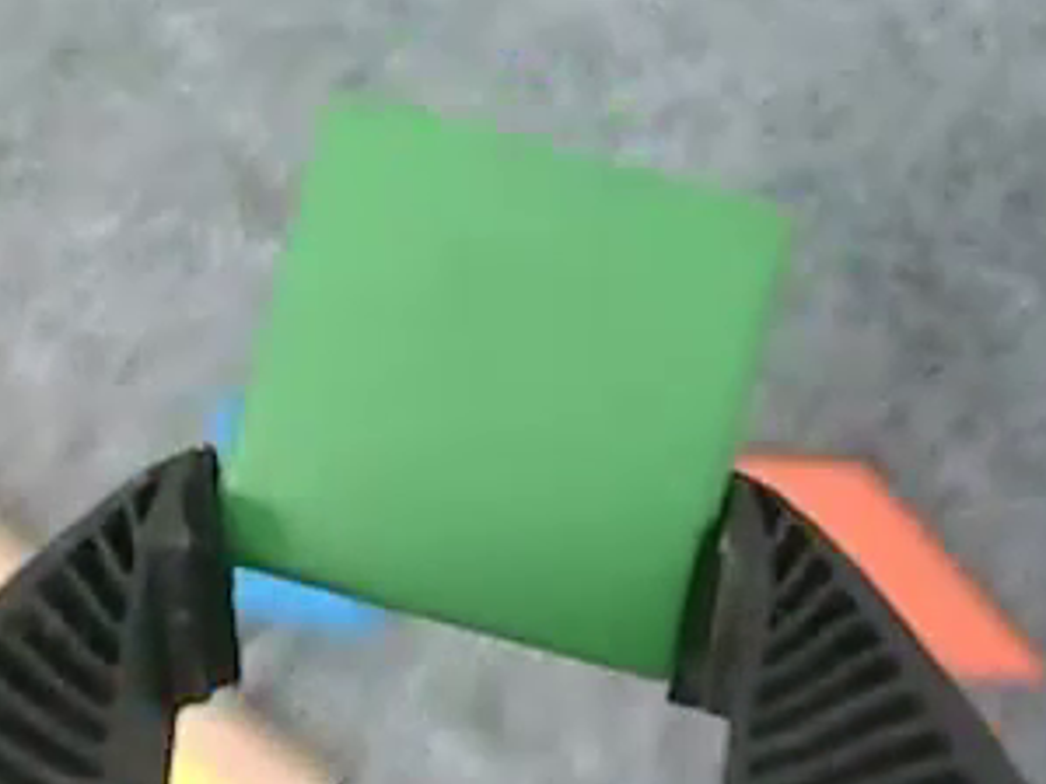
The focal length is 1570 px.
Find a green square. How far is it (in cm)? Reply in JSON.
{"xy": [512, 358], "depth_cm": 11.7}
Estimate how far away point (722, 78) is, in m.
0.285
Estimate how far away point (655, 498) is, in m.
0.117
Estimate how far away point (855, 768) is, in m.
0.094
